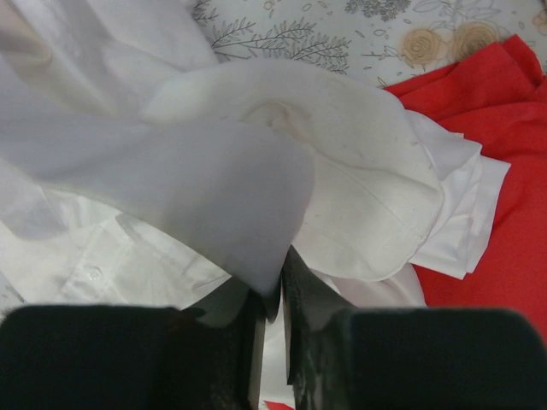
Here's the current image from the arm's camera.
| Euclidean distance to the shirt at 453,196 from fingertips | 0.113 m. |
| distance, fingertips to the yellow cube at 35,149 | Not found. |
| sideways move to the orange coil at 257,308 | Not found. |
